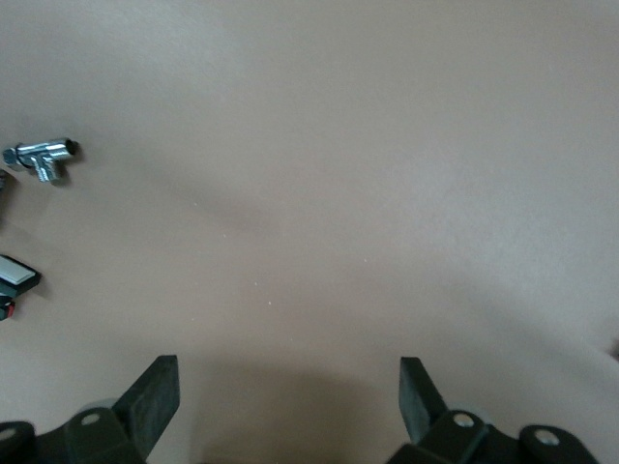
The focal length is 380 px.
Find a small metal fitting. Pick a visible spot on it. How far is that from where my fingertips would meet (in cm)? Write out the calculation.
Where the fingertips would meet: pixel (289, 377), depth ≈ 16.4 cm
Small metal fitting: pixel (40, 157), depth ≈ 34.6 cm
Ahead = object depth - fingertip depth = 34.6 - 16.4 = 18.2 cm
Right of the fingertips ≈ -24.3 cm
Down from the fingertips ≈ -13.6 cm
Distance = sqrt(ahead^2 + right^2 + down^2) = sqrt(18.2^2 + (-24.3)^2 + (-13.6)^2) = 33.3 cm
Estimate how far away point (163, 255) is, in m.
0.386
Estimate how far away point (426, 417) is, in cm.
11.7
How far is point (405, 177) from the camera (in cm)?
37.1
